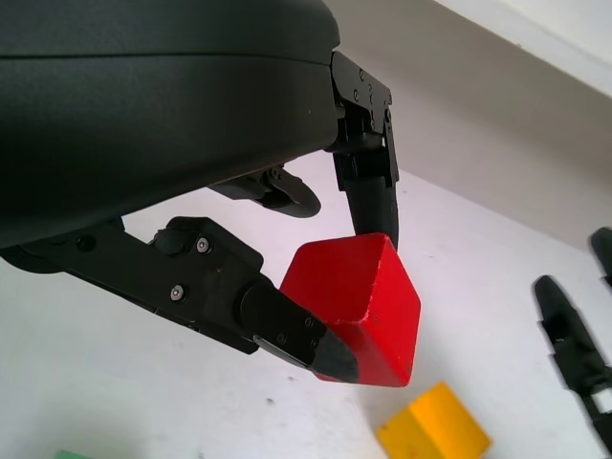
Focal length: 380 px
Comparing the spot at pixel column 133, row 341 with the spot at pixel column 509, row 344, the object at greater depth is the spot at pixel column 509, row 344.
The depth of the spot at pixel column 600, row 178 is 0.604 metres.
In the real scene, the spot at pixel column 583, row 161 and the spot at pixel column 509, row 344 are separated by 0.350 metres, point to point.
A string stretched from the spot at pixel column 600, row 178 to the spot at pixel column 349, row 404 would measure 0.587 metres.
